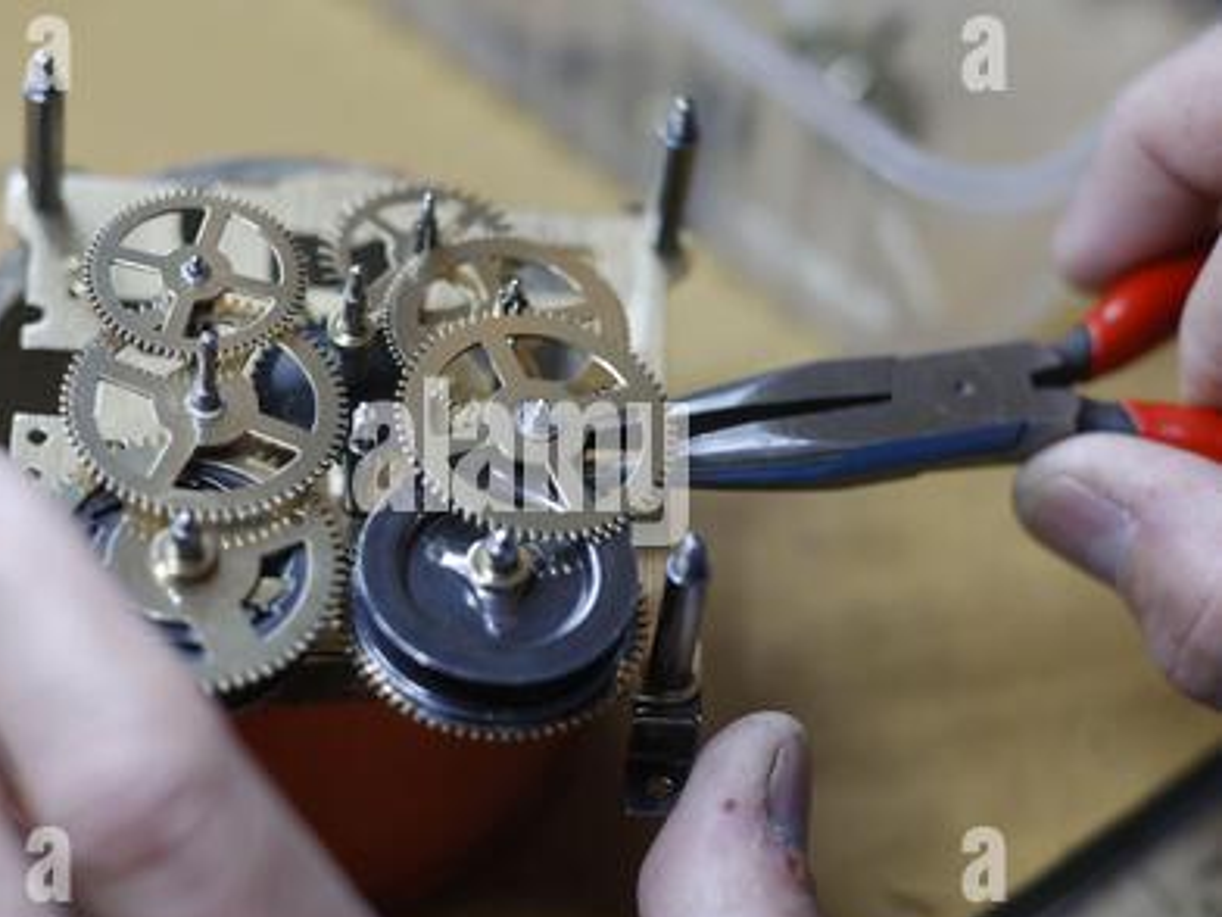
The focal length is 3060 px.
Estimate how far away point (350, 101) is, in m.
0.558
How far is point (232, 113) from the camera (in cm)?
55.1
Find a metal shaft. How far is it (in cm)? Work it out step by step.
Pixel: (45, 132)
Endpoints: (42, 51), (45, 213)
Span in the image = sqrt((45 - 42)**2 + (213 - 51)**2) = 162 px
Physical span ~ 2.4 cm
Depth = focal length * physical span / span in the image = 3060 * 2.4 / 162 = 45.3 cm
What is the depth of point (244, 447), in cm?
41.1
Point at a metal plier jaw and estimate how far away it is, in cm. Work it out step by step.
Pixel: (880, 419)
Endpoints: (687, 447), (1080, 397)
Span in the image = sqrt((1080 - 687)**2 + (447 - 397)**2) = 396 px
Physical span ~ 5.8 cm
Depth = focal length * physical span / span in the image = 3060 * 5.8 / 396 = 44.8 cm
